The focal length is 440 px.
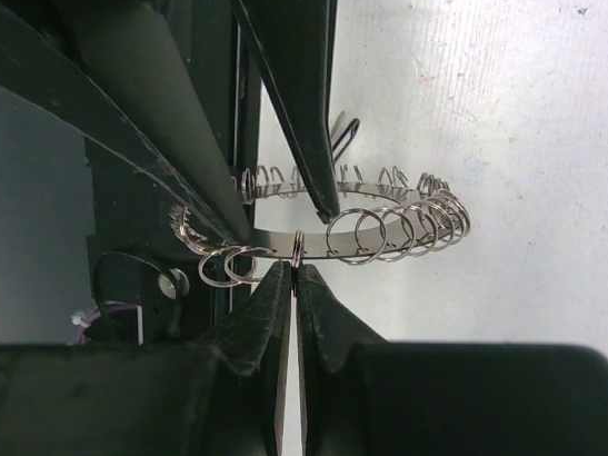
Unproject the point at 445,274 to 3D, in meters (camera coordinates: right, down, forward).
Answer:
(0.115, 0.037, 0.357)

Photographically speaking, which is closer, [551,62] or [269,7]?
[269,7]

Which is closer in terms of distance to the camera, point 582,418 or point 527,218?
point 582,418

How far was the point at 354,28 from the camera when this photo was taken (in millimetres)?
318

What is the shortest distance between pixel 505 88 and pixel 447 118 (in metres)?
0.04

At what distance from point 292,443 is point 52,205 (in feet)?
1.07

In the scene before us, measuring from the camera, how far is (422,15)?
1.008ft

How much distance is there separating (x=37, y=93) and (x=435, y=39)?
29.1cm

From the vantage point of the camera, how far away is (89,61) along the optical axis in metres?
0.08

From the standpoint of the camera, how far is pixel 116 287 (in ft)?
1.37

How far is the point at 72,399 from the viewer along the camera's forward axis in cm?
3.1

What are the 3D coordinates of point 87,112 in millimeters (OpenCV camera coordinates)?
(-45, -24, 89)

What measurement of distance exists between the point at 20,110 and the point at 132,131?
1.226ft

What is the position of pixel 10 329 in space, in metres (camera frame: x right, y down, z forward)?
(-0.311, 0.108, 0.460)

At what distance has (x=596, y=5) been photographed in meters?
0.29

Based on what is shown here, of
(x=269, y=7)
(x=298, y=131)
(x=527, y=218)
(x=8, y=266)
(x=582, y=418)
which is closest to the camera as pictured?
(x=582, y=418)

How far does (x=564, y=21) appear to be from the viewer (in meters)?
0.29

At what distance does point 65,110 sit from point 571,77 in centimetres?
32.9

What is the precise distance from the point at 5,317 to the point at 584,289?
0.55 m

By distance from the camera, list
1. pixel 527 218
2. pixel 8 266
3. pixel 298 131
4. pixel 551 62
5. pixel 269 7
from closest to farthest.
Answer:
pixel 269 7
pixel 298 131
pixel 551 62
pixel 527 218
pixel 8 266

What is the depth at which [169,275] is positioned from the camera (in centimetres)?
39.1

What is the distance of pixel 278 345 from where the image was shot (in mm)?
92

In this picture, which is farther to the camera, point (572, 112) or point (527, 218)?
point (527, 218)
